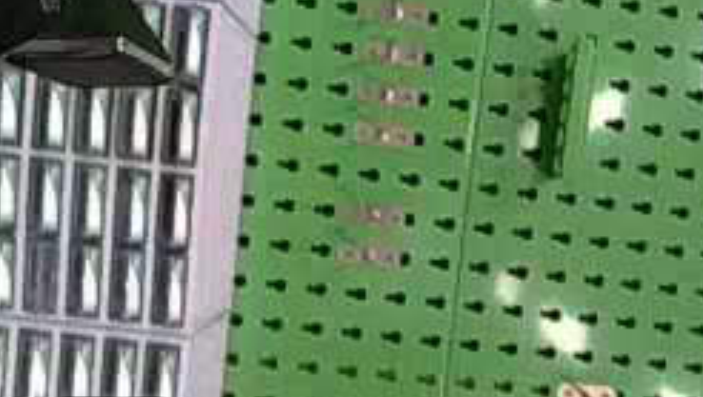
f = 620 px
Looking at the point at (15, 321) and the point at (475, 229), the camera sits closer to the point at (15, 321).
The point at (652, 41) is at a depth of seventy-five centimetres.
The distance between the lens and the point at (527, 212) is seventy-six centimetres.
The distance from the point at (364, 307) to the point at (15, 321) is thirty-seven centimetres.
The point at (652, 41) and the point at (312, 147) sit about forty-five centimetres from each other.
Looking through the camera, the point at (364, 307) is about seventy-eight centimetres away.
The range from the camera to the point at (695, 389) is seventy-four centimetres.
